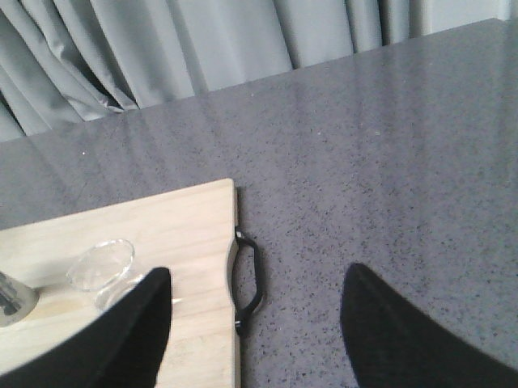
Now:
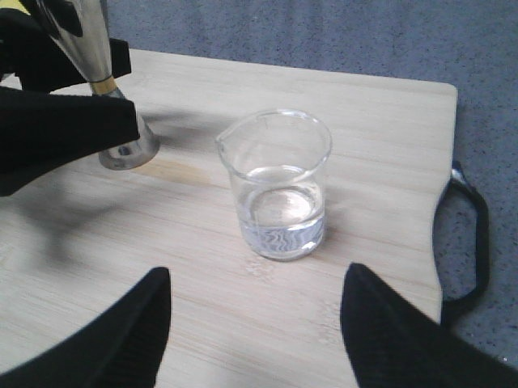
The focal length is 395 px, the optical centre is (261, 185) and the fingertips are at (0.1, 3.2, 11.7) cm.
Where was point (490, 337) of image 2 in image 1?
[271, 320]
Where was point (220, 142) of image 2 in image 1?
[69, 277]
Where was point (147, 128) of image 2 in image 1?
[26, 287]
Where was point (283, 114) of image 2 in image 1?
[101, 245]
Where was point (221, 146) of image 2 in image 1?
[70, 280]
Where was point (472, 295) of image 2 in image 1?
[255, 300]
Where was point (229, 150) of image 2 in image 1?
[77, 280]
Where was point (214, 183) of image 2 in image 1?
[85, 303]
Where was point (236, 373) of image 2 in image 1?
out of view
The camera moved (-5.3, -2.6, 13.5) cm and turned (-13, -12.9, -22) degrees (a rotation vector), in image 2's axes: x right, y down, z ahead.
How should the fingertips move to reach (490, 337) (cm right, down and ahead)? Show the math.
In image 1: (271, 320)
Lens distortion: small
Without the rotation = (271, 320) rotated by (13, 12.9, 22) degrees = (324, 240)
Shift in x = 324 - 490 = -166 px
Pixels from centre = 324 - 261 = 63 px
Depth = (focal length * move right - pixels from centre * move ahead) / shift = (395 * (-5.3) - 63 * 13.5) / (-166) = (-2093.5 - 850.5) / (-166) = -2944 / (-166) = 17.7 cm
Right of the camera ≈ 10.1 cm
Down from the camera ≈ 6.7 cm
From the fingertips = (right, down, depth) - fingertips = (10.1, 6.7, 17.7) - (0.1, 3.2, 11.7) = (10.0, 3.5, 6.0) cm
Would closing now pinch that exact spot? no
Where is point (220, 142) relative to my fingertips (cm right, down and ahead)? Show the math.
In image 1: (69, 277)
Lens distortion: too large to triangulate
Estimated depth ≈ 17.6 cm
Right of the camera = (x - centre x) * depth / focal length = (220 - 261) * 17.6 / 395 = -1.8 cm
Down from the camera = (y - centre y) * depth / focal length = (142 - 185) * 17.6 / 395 = -1.9 cm
From the fingertips = (right, down, depth) - fingertips = (-1.8, -1.9, 17.6) - (0.1, 3.2, 11.7) = (-1.9, -5.1, 5.9) cm
Would closing now pinch that exact spot? no
